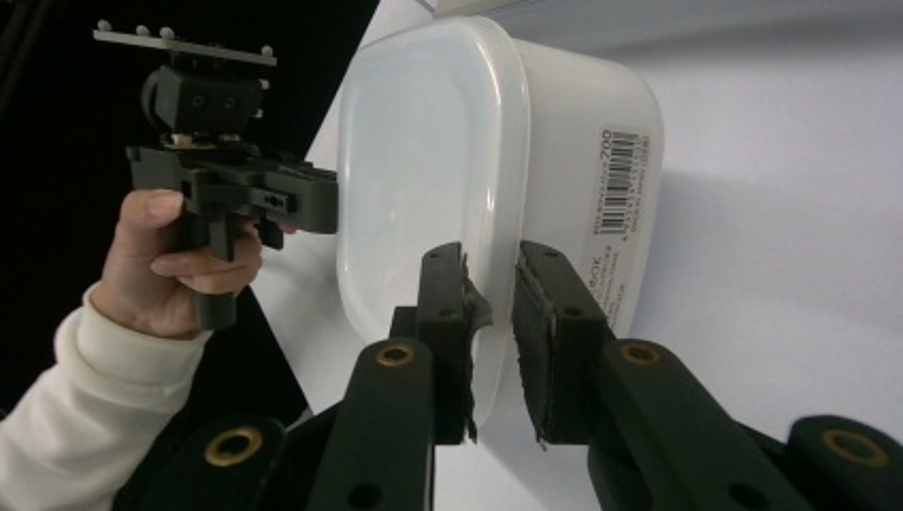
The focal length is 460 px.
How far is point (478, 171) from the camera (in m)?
0.103
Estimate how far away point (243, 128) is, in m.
0.267
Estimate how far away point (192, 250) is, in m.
0.267
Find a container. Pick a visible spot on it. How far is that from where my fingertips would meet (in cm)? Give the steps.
Where the fingertips would meet: at (487, 282), depth ≈ 11.2 cm
Container: at (499, 128), depth ≈ 9.7 cm
Forward = object depth - fingertip depth = 9.7 - 11.2 = -1.5 cm
Right of the fingertips ≈ 0.1 cm
Down from the fingertips ≈ -3.3 cm
Distance = √(forward² + right² + down²) = √((-1.5)² + 0.1² + (-3.3)²) = 3.6 cm
